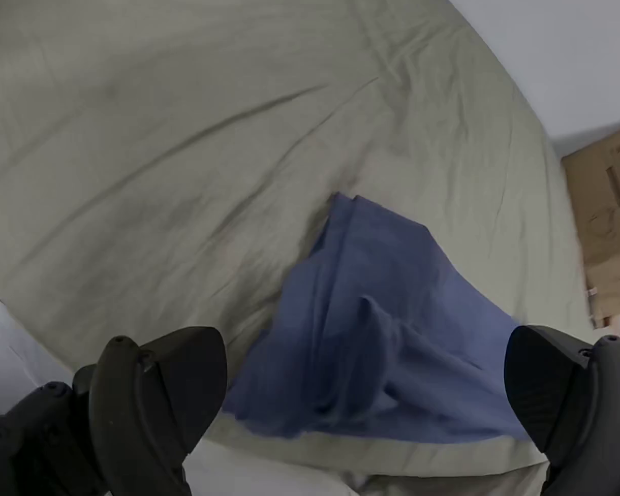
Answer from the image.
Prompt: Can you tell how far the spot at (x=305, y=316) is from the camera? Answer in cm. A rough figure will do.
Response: about 17 cm

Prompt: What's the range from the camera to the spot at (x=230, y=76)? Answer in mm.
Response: about 187 mm

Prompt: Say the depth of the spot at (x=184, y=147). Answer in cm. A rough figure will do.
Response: about 16 cm

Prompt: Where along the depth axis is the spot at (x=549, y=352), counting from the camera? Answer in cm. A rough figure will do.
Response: about 6 cm

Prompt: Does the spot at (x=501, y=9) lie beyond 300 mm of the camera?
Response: yes

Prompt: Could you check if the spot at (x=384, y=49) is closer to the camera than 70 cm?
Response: yes

